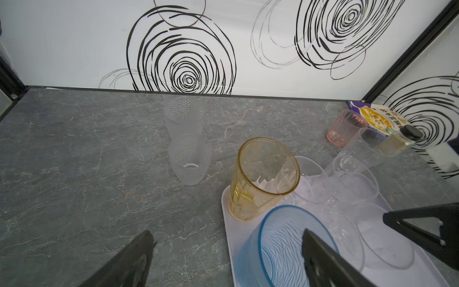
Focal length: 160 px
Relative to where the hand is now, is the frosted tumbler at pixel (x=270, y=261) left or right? Right
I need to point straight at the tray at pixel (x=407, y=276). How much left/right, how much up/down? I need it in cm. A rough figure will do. 33 cm to the right and 24 cm down
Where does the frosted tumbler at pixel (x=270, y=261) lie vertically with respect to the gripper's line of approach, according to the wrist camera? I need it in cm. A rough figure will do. 18 cm down
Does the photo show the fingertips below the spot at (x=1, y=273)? No
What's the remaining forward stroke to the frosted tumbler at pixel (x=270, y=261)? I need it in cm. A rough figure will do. 9 cm
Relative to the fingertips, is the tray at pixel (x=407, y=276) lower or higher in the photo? Lower
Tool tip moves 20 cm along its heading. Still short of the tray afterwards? No
